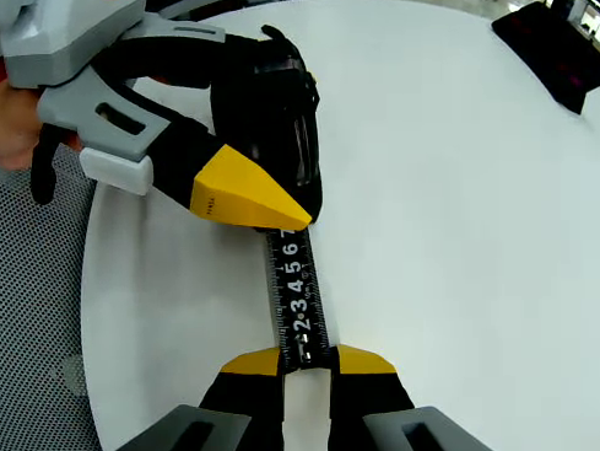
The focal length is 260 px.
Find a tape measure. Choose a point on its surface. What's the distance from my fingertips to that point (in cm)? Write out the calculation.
Where the fingertips would meet: at (315, 338), depth ≈ 12.5 cm
Tape measure: at (303, 344), depth ≈ 10.5 cm
Ahead = object depth - fingertip depth = 10.5 - 12.5 = -2.0 cm
Right of the fingertips ≈ -0.6 cm
Down from the fingertips ≈ -0.7 cm
Total distance = √(ahead² + right² + down²) = √((-2.0)² + (-0.6)² + (-0.7)²) = 2.2 cm
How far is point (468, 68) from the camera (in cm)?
22.0
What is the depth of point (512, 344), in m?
0.11
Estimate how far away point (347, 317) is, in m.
0.13
